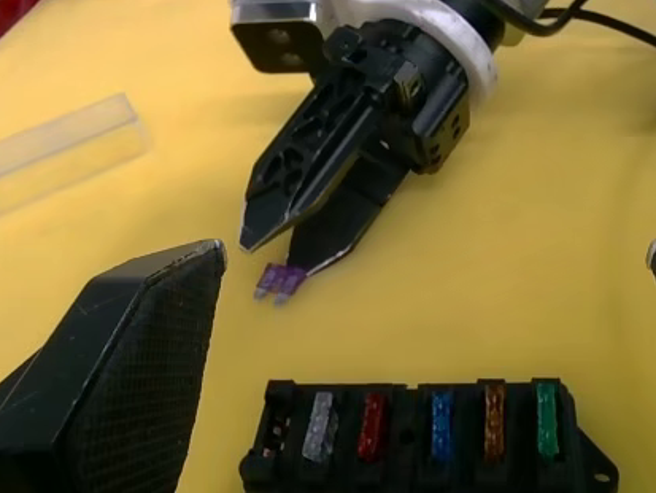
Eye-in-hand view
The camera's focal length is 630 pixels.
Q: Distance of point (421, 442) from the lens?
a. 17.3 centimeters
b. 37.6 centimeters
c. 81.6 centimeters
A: a.
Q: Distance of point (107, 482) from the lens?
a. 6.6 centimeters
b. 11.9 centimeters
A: a.
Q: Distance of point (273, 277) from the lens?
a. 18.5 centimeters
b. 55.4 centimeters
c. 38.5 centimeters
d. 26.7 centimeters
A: d.
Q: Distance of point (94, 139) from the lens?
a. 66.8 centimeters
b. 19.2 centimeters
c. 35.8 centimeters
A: c.
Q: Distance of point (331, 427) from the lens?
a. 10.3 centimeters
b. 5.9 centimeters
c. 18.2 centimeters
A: c.
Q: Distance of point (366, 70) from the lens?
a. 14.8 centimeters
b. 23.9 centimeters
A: b.
